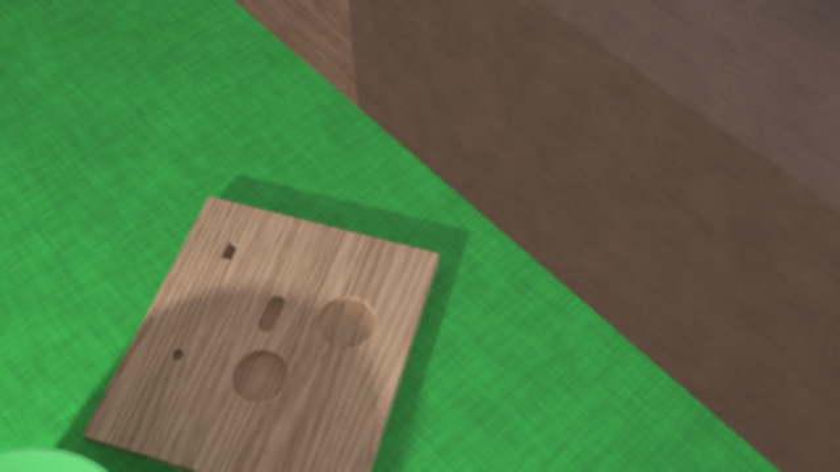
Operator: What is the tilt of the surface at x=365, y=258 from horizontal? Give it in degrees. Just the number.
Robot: 0
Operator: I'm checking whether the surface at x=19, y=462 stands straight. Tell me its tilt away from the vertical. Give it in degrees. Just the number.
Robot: 3
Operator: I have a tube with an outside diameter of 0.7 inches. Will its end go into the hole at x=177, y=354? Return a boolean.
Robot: False
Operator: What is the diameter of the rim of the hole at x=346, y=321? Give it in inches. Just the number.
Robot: 1.6
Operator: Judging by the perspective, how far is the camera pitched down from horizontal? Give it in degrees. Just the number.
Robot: 57
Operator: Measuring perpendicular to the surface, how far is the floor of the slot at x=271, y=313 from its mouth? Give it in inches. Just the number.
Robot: 0.3
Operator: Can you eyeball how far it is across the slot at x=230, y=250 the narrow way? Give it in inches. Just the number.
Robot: 0.3
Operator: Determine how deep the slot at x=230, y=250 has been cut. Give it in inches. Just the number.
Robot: 0.4
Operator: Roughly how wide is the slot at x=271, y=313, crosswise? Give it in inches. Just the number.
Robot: 0.5
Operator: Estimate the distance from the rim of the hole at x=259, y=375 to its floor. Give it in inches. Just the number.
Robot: 0.4
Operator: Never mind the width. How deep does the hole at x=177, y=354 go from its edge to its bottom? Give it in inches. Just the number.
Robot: 0.2
